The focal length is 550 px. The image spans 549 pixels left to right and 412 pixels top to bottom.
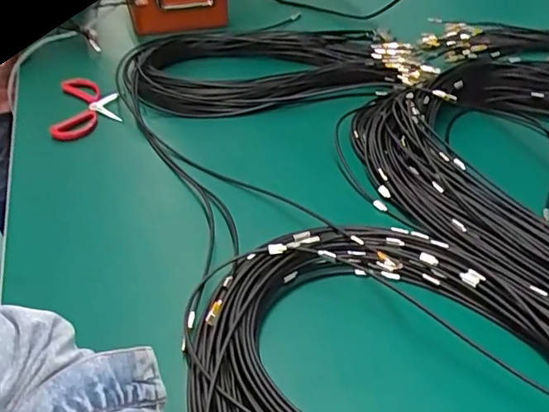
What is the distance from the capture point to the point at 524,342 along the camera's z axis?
0.47m

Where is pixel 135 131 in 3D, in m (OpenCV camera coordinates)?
(-0.194, -0.103, 0.771)

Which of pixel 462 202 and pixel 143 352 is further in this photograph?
pixel 462 202

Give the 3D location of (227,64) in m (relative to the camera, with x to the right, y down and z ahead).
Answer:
(-0.079, -0.238, 0.932)

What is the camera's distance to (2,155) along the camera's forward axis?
1.01 metres

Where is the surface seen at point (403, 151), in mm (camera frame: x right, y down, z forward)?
(153, -64, 658)

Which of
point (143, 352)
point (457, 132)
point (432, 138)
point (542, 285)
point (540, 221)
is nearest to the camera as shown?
point (143, 352)

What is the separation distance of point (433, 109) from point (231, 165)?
0.31 meters

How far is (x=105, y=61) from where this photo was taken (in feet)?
3.00

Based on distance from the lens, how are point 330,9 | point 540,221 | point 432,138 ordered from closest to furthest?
point 540,221 < point 432,138 < point 330,9

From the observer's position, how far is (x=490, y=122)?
79.0 cm

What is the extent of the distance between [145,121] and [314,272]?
0.38 m

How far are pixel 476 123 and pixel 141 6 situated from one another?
2.097 ft

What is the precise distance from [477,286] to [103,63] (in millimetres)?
695

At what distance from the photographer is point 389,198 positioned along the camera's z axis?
632 millimetres

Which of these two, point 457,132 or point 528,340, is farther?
point 457,132

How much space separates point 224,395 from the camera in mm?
413

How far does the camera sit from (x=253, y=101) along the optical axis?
2.653ft

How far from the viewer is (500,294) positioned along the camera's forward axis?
49.2 cm

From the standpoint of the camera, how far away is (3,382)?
322mm

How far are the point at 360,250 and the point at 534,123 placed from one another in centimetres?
40.8

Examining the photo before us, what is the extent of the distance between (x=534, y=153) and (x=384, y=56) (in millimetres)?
325

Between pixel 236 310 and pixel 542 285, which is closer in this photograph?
pixel 236 310
